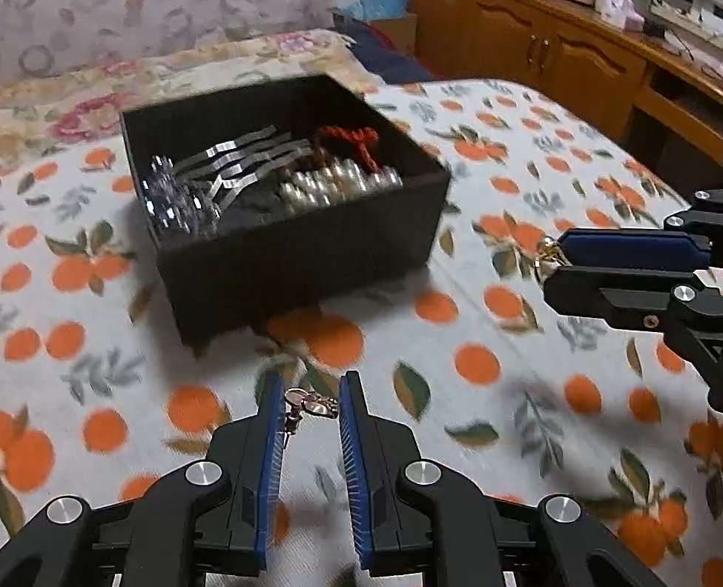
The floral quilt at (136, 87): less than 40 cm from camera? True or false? false
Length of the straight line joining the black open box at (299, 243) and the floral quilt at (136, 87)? 111.7 cm
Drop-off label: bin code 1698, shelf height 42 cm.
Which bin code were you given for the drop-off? The bin code for the drop-off is 1698.
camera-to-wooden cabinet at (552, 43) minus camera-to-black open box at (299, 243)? 108.5 cm
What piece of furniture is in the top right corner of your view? A wooden cabinet or desk
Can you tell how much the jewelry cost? No, I can't tell its price.
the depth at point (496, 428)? 17.6 cm
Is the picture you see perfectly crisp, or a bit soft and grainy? It is a bit soft and grainy, especially in the background.
